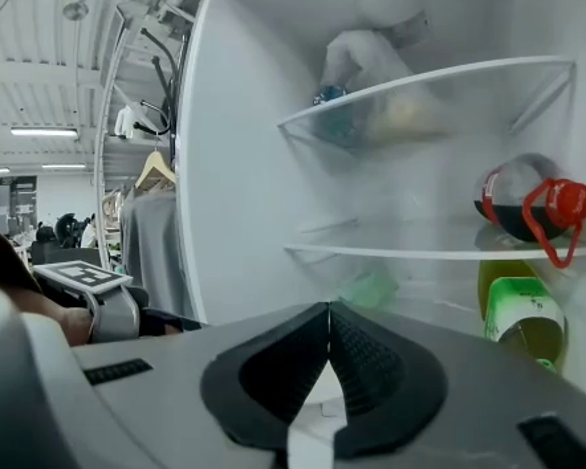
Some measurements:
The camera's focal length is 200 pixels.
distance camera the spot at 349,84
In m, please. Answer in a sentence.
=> It's 0.309 meters away.
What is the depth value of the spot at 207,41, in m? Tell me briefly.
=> Roughly 0.192 meters from the viewpoint.
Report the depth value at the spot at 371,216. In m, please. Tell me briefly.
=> Depth: 0.507 meters.
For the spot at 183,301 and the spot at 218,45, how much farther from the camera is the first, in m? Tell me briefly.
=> Around 0.349 meters, I think.
